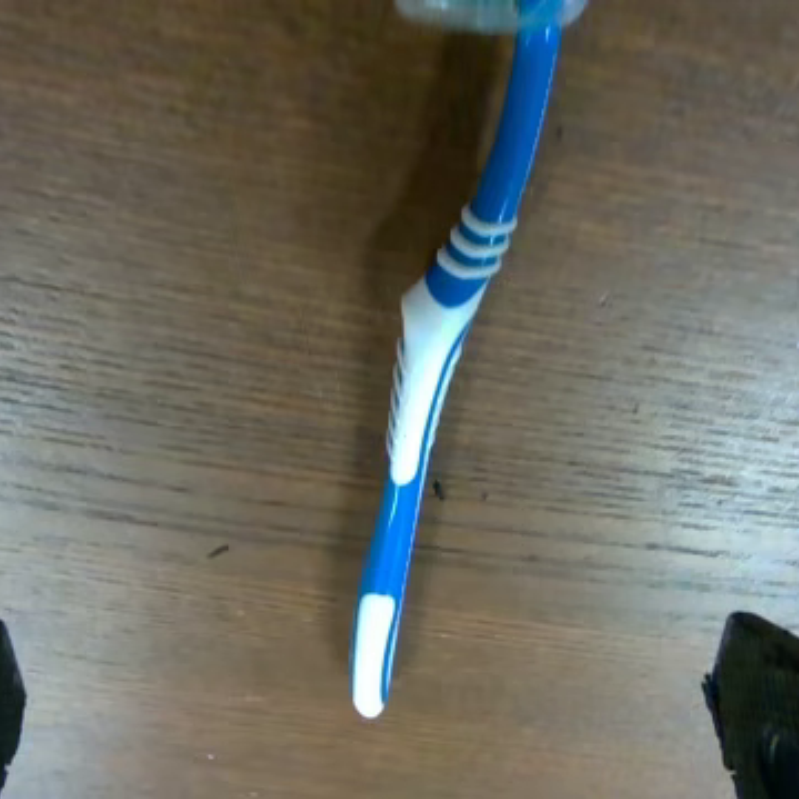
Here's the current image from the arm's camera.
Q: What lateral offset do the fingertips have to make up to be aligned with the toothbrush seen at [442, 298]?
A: right by 1.1 centimeters
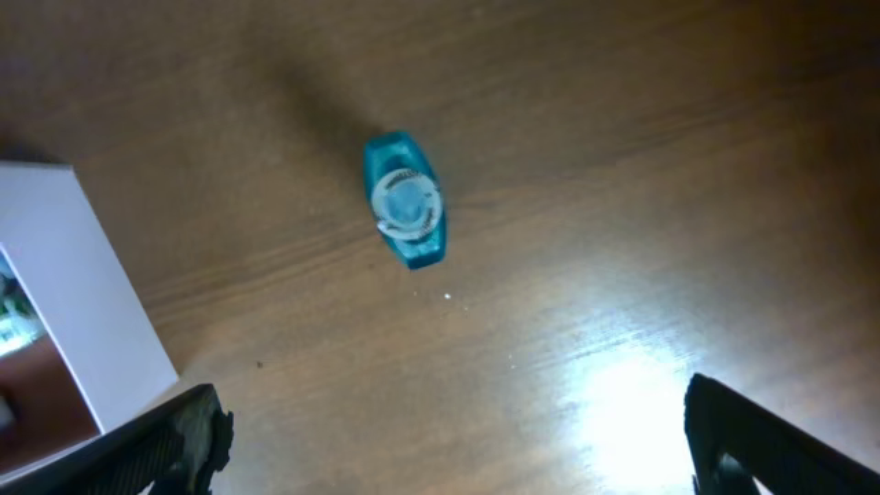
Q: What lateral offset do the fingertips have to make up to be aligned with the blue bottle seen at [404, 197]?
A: left by 1.4 centimeters
